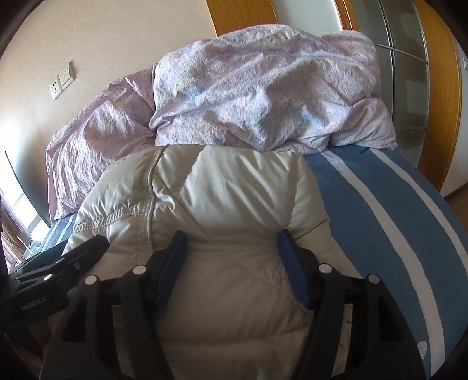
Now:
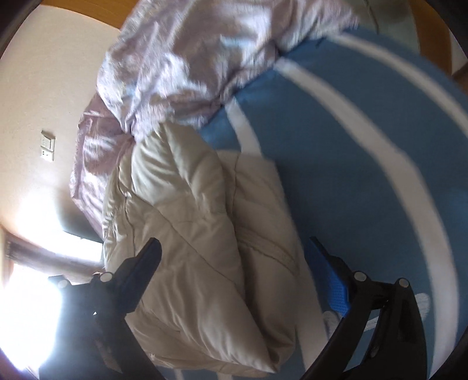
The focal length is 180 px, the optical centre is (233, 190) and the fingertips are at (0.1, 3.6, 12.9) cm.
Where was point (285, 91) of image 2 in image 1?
[333, 179]
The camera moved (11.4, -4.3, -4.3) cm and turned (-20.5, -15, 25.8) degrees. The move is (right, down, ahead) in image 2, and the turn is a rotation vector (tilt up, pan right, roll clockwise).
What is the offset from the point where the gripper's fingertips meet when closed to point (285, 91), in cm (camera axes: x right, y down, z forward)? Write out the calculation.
Same point in image 1: (333, 179)
Lens distortion: too large to triangulate
Estimated depth ≈ 23.7 cm
Right of the camera ≈ 8.0 cm
Down from the camera ≈ -15.3 cm
From the fingertips = (right, down, depth) - fingertips = (8.0, -15.3, 23.7) - (0.1, 3.6, 12.9) = (7.9, -18.9, 10.8) cm
Is that point where the fingertips would close? no
